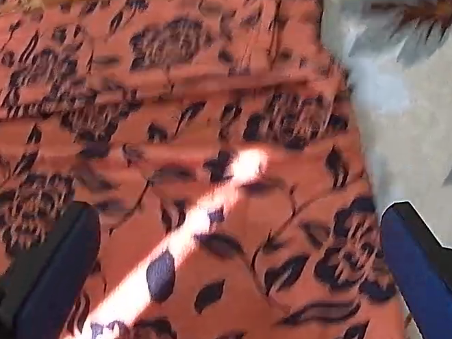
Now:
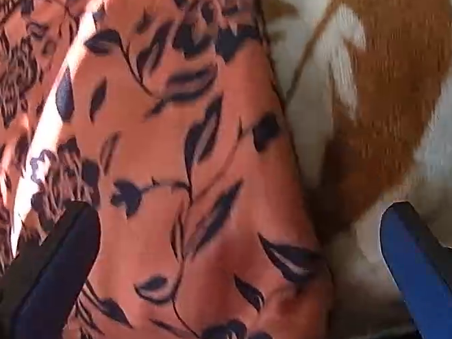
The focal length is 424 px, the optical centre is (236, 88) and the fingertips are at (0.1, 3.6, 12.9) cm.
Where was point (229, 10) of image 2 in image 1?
[376, 269]
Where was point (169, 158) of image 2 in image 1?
out of view
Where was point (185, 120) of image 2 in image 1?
[327, 336]
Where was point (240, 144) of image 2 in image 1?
out of view
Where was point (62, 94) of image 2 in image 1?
[158, 275]
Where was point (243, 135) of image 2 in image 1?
out of view
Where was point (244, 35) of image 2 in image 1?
[392, 291]
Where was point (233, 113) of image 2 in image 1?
[381, 337]
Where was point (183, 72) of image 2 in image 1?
[328, 301]
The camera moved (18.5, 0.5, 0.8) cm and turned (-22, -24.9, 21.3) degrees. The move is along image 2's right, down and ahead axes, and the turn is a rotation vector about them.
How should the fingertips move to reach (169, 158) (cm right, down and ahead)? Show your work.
Match in image 1: out of view, so can't triangulate
Estimated depth ≈ 17.4 cm
Right of the camera = (x − centre x) × depth ÷ focal length = (169 − 236) × 17.4 ÷ 424 = -2.7 cm
Down from the camera = (y − centre y) × depth ÷ focal length = (158 − 88) × 17.4 ÷ 424 = 2.9 cm
Offset = (right, down, depth) − fingertips = (-2.7, 2.9, 17.4) − (0.1, 3.6, 12.9) = (-2.8, -0.7, 4.5) cm
Would closing now pinch that exact spot? no
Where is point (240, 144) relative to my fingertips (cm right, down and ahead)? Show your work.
Match in image 1: out of view, so can't triangulate
Estimated depth ≈ 14.4 cm
Right of the camera = (x − centre x) × depth ÷ focal length = (240 − 236) × 14.4 ÷ 424 = 0.1 cm
Down from the camera = (y − centre y) × depth ÷ focal length = (144 − 88) × 14.4 ÷ 424 = 1.9 cm
Offset = (right, down, depth) − fingertips = (0.1, 1.9, 14.4) − (0.1, 3.6, 12.9) = (0.0, -1.7, 1.5) cm
Would closing now pinch that exact spot? no
